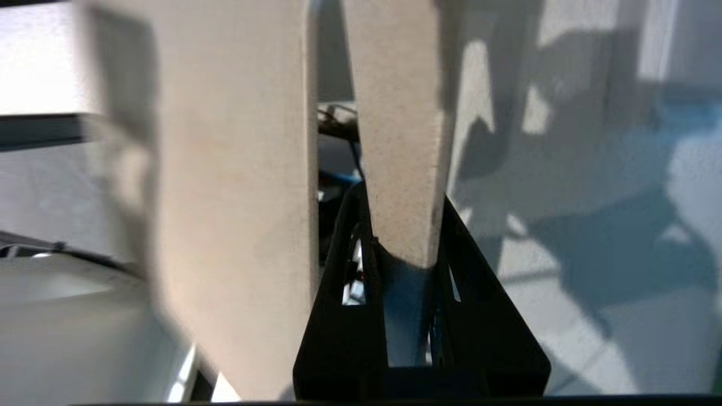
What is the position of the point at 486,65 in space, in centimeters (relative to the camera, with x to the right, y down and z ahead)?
(10.3, -11.6, 30.0)

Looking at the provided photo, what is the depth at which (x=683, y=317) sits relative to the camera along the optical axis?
1.001ft

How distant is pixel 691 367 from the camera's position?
31.0 cm

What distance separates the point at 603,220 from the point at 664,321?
4.05 inches

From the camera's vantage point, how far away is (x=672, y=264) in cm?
30.1

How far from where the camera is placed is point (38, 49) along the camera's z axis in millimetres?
323

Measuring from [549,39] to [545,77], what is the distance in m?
0.029

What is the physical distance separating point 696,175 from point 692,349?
0.490 feet

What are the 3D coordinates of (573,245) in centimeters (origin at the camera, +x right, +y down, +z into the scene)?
(18.1, 3.4, 30.9)

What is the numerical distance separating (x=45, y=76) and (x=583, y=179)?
1.596 feet

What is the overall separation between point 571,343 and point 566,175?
0.149 m

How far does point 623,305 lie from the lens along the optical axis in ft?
1.018

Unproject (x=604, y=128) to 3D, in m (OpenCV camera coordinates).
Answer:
(0.196, -0.062, 0.290)

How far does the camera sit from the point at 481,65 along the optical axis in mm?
300

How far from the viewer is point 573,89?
28.9cm

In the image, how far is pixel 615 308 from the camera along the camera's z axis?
12.26 inches

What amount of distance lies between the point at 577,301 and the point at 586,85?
7.15 inches

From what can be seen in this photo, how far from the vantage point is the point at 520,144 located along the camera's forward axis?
307 mm
